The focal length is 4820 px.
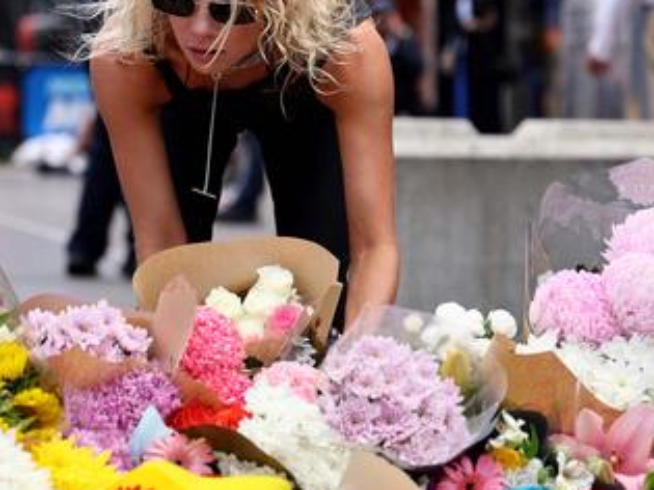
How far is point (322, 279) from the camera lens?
7.98 metres

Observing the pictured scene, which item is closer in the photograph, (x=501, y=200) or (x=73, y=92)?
(x=501, y=200)

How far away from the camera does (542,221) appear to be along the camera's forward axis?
320 inches

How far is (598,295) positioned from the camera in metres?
7.54

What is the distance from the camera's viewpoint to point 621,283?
7.49 m

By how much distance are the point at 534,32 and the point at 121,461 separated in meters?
49.5

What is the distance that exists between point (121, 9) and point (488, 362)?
2392 mm

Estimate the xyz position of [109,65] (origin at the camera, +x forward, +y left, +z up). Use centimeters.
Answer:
(940, 43, 35)

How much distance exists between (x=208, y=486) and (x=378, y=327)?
75cm

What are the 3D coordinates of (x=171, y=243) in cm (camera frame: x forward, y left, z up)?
(973, 31, 0)

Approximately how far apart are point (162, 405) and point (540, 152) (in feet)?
39.1

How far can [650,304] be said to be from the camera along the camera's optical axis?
294 inches

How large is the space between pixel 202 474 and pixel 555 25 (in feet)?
153

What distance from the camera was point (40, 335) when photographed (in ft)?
22.9

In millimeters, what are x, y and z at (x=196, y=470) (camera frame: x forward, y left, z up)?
(6696, 182, -313)

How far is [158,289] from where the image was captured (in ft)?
25.8

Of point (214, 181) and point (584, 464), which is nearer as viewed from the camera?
point (584, 464)

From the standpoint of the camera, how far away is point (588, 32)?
40123 millimetres

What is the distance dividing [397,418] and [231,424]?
425 millimetres

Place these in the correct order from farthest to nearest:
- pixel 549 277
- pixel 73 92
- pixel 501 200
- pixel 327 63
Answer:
pixel 73 92
pixel 501 200
pixel 327 63
pixel 549 277

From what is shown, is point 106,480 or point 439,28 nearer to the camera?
point 106,480

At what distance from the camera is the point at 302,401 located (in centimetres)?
681

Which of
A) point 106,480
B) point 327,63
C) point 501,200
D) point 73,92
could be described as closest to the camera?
point 106,480
